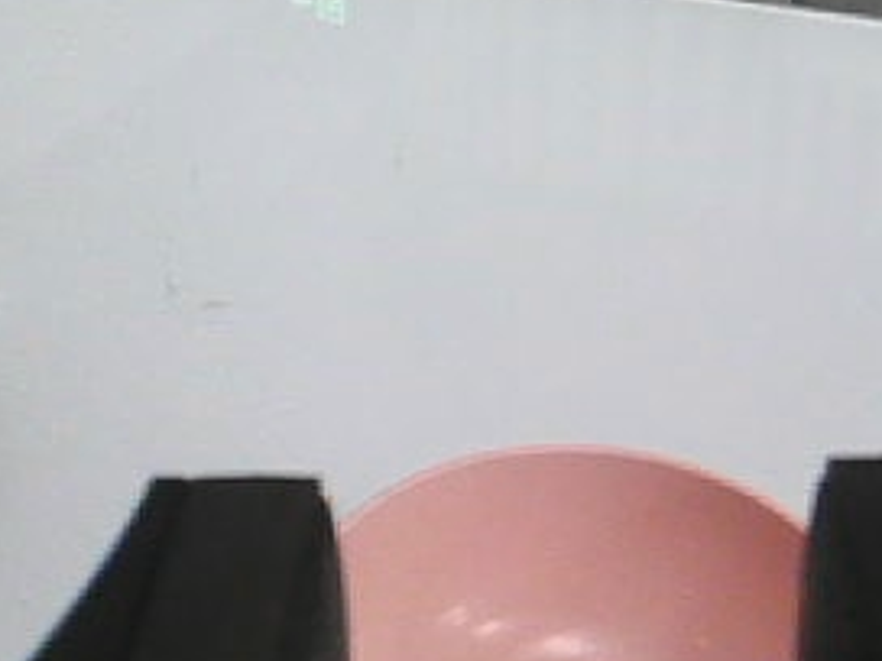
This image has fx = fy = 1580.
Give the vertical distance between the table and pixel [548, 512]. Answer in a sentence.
Measured up from the table, pixel [548, 512] is at 1.9 inches.
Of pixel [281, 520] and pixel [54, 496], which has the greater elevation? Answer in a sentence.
The one that's higher is pixel [281, 520].
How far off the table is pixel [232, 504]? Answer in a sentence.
Measured up from the table, pixel [232, 504] is at 9.7 inches.
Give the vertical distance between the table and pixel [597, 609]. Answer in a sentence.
Relative to the table, the height of pixel [597, 609] is 1.1 inches.
